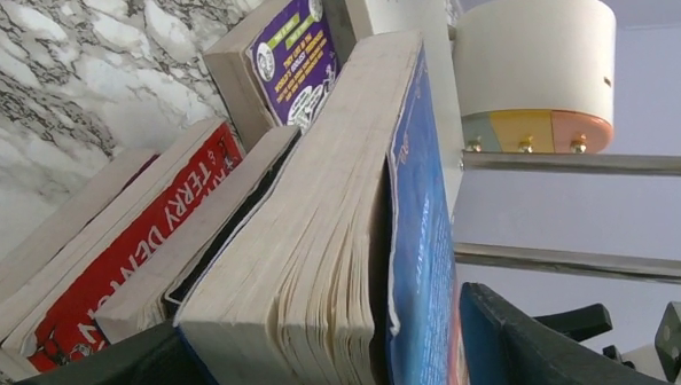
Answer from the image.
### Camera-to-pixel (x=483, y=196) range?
I'd say 37.3 inches.

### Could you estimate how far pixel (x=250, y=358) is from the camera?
It's 3.9 inches away.

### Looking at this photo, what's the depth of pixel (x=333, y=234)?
The depth is 4.3 inches.

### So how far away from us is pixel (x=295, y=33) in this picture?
That's 14.1 inches.

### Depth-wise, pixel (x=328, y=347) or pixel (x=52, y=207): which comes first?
Pixel (x=328, y=347) is nearer the lens.

